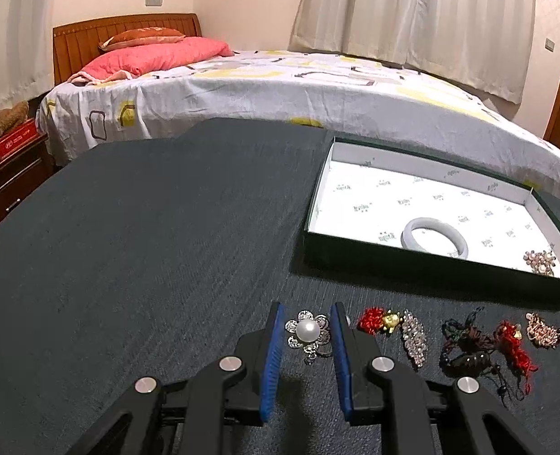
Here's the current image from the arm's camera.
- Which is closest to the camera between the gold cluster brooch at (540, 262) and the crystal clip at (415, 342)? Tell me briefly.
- Looks like the crystal clip.
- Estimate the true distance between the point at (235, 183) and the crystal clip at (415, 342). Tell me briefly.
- Somewhere around 25.0 cm.
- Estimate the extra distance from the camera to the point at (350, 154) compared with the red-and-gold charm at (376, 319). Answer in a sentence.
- The point at (350, 154) sits 19.8 cm further back.
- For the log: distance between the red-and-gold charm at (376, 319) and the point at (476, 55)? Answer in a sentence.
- That's roughly 202.8 cm.
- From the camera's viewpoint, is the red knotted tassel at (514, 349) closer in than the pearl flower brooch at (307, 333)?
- no
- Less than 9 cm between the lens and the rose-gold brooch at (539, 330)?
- no
